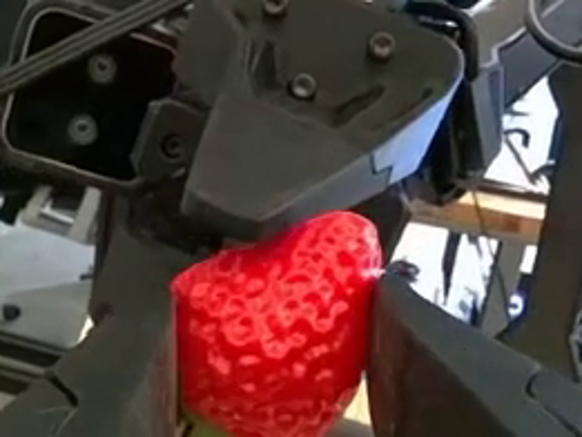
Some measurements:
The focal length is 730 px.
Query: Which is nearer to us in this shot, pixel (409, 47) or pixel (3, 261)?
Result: Pixel (409, 47).
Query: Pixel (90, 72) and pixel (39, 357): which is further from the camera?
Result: Pixel (39, 357).
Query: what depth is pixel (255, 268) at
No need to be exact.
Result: 0.10 metres.
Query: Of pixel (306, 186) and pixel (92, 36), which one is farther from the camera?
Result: Pixel (92, 36).
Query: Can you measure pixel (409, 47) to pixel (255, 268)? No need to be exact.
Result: 0.07 metres.
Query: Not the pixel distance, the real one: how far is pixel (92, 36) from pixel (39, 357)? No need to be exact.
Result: 0.59 metres.
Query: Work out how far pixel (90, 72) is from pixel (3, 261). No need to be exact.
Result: 2.94 metres.
